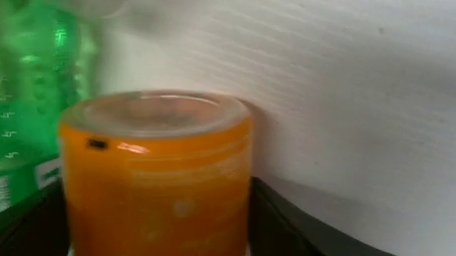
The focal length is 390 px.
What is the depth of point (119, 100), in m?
0.149
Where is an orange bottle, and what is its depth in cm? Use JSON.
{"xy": [155, 217], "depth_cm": 10.9}
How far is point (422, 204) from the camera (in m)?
0.133
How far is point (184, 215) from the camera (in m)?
0.111
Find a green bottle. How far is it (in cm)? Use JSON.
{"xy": [0, 128], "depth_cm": 13.8}
